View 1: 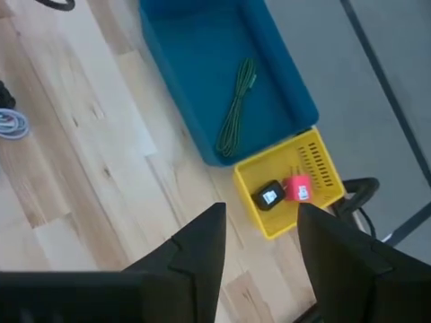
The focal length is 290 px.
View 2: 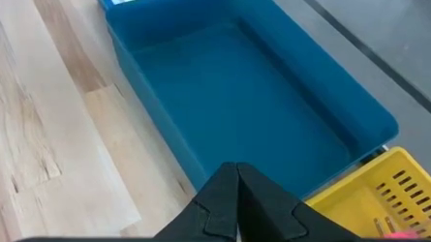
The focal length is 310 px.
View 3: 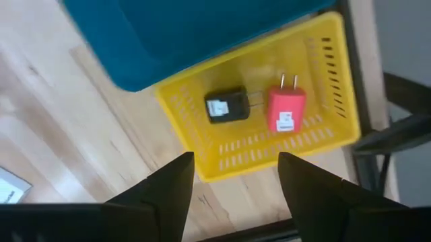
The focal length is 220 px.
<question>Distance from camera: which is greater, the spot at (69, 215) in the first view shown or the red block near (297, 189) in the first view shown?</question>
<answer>red block near (297, 189) in the first view shown</answer>
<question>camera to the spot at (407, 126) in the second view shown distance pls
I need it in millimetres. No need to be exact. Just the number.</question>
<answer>1523</answer>
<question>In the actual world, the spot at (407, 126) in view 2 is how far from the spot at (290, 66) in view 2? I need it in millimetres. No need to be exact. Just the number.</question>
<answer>1421</answer>
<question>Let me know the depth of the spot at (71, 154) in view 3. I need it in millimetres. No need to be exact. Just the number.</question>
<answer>294</answer>
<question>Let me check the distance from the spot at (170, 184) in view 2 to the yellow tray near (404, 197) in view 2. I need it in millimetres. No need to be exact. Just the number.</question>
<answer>217</answer>
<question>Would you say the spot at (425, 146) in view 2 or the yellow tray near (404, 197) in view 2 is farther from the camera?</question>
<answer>spot at (425, 146) in view 2</answer>
